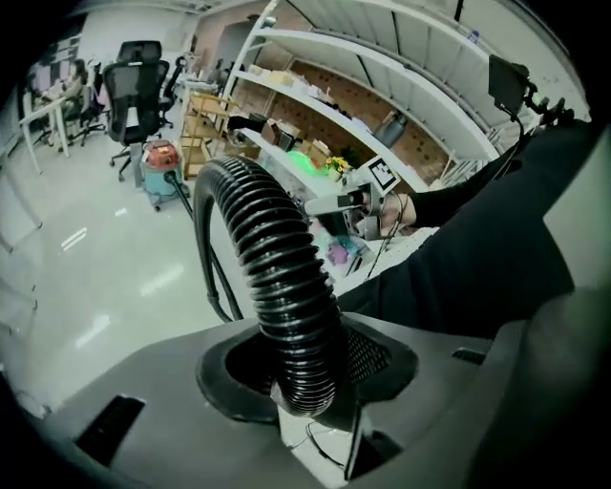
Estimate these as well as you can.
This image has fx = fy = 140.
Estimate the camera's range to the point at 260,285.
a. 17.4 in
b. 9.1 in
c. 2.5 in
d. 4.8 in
c
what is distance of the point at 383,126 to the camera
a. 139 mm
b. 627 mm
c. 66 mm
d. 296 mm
b
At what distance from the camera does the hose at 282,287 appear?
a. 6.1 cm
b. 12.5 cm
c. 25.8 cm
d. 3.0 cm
a
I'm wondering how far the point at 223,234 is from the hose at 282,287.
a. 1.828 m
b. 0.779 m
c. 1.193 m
c
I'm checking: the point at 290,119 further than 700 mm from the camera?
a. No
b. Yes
b
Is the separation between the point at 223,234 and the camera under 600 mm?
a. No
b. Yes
a
